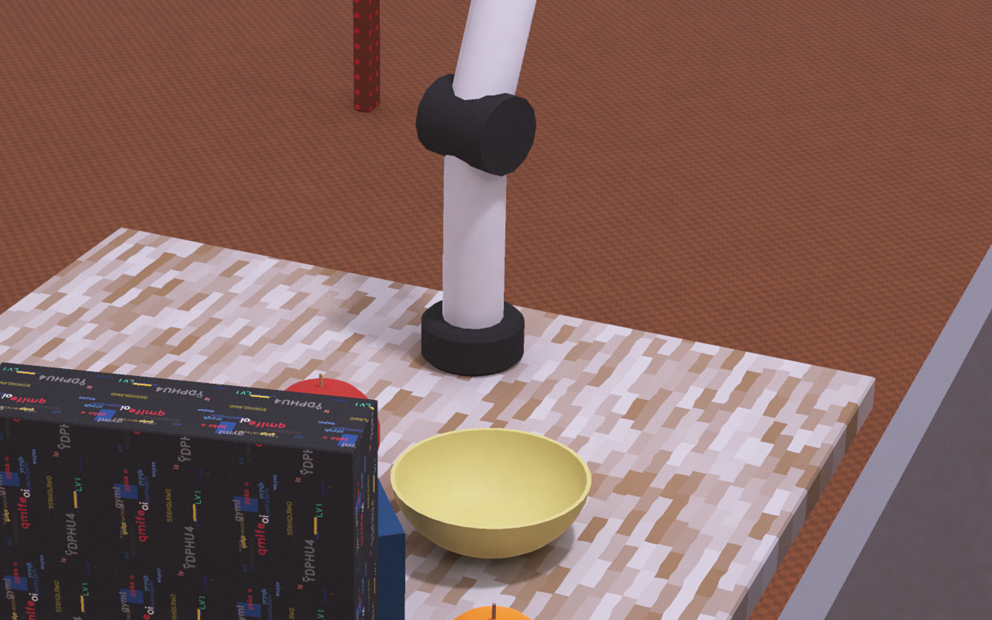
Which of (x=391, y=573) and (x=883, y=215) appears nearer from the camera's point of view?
(x=391, y=573)

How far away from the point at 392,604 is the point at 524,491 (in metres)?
0.176

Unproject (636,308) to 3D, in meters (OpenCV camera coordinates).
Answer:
(0.208, -0.002, 3.580)

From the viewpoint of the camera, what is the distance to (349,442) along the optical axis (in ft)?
3.838

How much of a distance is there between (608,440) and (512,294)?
5.955 feet

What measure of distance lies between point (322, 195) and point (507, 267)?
0.399 m

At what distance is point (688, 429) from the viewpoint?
1825mm

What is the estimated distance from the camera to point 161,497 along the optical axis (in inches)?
46.89

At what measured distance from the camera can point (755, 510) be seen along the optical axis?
1720 mm

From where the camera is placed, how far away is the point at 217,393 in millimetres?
1212

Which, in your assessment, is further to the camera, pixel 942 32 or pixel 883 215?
pixel 942 32

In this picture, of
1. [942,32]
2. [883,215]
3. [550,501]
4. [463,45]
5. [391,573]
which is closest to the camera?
[391,573]

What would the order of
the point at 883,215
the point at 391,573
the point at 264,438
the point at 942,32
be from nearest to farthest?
the point at 264,438, the point at 391,573, the point at 883,215, the point at 942,32

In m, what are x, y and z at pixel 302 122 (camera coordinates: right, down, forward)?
(-0.336, -0.326, 4.218)

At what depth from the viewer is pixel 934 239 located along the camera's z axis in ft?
12.550

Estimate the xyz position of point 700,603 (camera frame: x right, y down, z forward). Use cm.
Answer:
(13.6, 19.5, 161.1)

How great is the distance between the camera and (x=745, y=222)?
3.871 meters

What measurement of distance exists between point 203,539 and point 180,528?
0.040 ft

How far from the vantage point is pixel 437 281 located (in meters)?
3.651

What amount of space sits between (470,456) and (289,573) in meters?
0.535

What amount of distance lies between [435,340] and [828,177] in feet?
7.366

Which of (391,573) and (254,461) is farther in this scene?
(391,573)

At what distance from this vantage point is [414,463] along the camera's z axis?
1.700m
